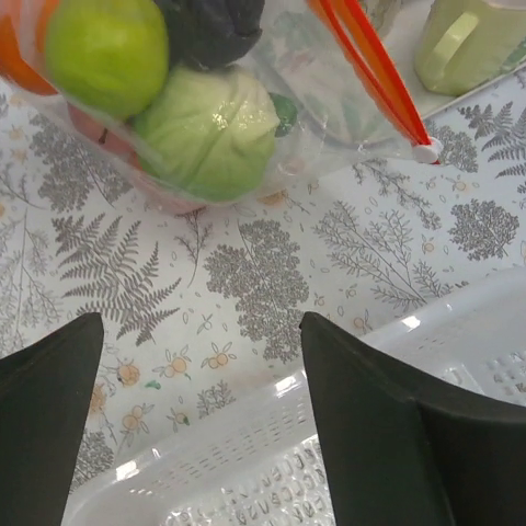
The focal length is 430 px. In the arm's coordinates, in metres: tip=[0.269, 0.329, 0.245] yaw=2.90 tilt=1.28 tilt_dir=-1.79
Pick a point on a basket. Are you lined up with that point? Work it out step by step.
Basket: at (249, 470)
Spot straight below the gripper: (225, 398)
Gap right in the picture ≈ 0.018 m
Gap up in the picture ≈ -0.054 m
Picture right, in the arm's axes = (cos(yaw), sin(yaw)) = (cos(2.90), sin(2.90)) = (-0.971, 0.239)
Picture up, in the arm's axes = (-sin(yaw), cos(yaw)) = (-0.239, -0.971)
Move = gap right · picture right + gap up · picture up = 0.018 · (-0.971, 0.239) + (-0.054) · (-0.239, -0.971) = (-0.005, 0.057) m
New position = tip + move = (0.269, 0.329) + (-0.005, 0.057) = (0.264, 0.386) m
Length of the move = √((-0.005)² + 0.057²) = 0.057 m
Lined up (within 0.02 m)? 0.057 ≥ 0.02, so no
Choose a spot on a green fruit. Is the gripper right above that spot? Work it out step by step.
Green fruit: at (107, 57)
Spot straight below the gripper: (225, 398)
Gap right in the picture ≈ -0.051 m
Gap up in the picture ≈ 0.153 m
Picture right, in the arm's axes = (cos(yaw), sin(yaw)) = (cos(2.90), sin(2.90)) = (-0.971, 0.239)
Picture up, in the arm's axes = (-sin(yaw), cos(yaw)) = (-0.239, -0.971)
Move = gap right · picture right + gap up · picture up = -0.051 · (-0.971, 0.239) + 0.153 · (-0.239, -0.971) = (0.013, -0.161) m
New position = tip + move = (0.269, 0.329) + (0.013, -0.161) = (0.282, 0.168) m
Length of the move = √(0.013² + (-0.161)²) = 0.162 m
Lined up (within 0.02 m)? 0.162 ≥ 0.02, so no
